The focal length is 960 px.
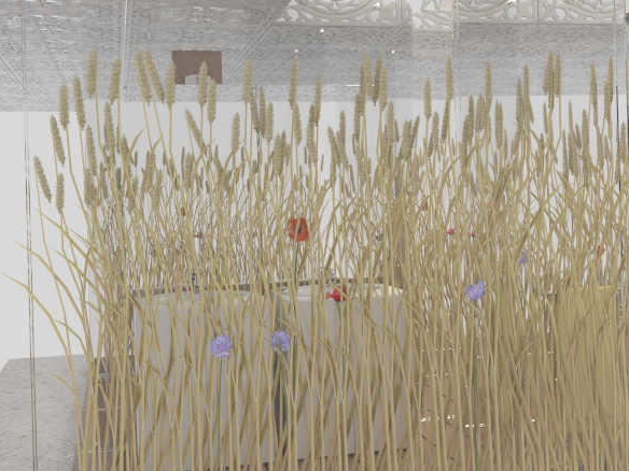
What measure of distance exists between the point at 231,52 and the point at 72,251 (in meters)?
0.70

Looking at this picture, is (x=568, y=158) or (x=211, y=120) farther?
(x=568, y=158)

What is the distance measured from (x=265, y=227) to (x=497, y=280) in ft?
2.38

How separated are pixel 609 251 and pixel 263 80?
47.2 inches

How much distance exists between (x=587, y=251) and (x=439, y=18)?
2.80ft

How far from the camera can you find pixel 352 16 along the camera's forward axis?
275 cm

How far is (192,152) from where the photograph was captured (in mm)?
2680

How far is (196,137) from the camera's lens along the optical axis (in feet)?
8.79

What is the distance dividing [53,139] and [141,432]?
83 centimetres

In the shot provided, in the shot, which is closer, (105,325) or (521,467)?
(105,325)

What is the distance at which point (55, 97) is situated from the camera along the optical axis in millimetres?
2603

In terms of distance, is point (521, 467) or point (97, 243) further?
point (521, 467)

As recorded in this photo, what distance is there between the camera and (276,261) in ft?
8.98

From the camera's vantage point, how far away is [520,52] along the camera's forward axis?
9.39ft

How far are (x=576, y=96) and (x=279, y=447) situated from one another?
1.39m

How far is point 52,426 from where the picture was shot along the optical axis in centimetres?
263

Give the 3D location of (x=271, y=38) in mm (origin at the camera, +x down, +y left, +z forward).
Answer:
(-563, 121, 2711)

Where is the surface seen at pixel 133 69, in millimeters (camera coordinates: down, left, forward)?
(-456, 495, 2638)

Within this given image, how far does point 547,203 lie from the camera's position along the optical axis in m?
2.90

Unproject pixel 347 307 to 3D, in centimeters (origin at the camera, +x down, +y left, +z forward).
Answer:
(21, -10, 278)

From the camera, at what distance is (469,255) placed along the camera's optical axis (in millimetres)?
2853
